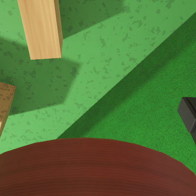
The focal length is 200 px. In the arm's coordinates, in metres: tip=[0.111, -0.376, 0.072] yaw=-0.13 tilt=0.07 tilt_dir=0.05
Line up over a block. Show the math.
Block: at (38, 7)
Spot straight below the gripper: (78, 17)
Offset right in the image ~ -0.039 m
Offset up in the image ~ 0.025 m
Image right, in the arm's axes = (cos(yaw), sin(yaw)) = (cos(-0.13), sin(-0.13)) = (0.992, -0.130)
Image up, in the arm's axes = (-sin(yaw), cos(yaw)) = (0.130, 0.992)
Move = offset right * image right + offset up * image up = -0.039 * (0.992, -0.130) + 0.025 * (0.130, 0.992) = (-0.035, 0.030) m
New position = tip + move = (0.111, -0.376) + (-0.035, 0.030) = (0.076, -0.346) m
Length of the move = sqrt((-0.035)**2 + 0.030**2) = 0.046 m
Lined up already (within 0.02 m)? 0.046 >= 0.02, so no
